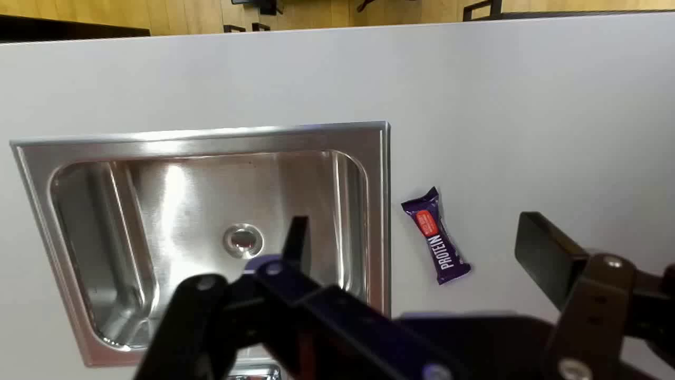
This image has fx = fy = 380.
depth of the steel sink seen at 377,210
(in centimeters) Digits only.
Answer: 52.7
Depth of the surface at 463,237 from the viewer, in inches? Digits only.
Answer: 21.3
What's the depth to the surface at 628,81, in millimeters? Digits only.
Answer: 475
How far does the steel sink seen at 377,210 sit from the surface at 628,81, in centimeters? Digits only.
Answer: 34.9
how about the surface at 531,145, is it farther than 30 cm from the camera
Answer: Yes.
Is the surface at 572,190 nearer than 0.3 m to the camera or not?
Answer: No.
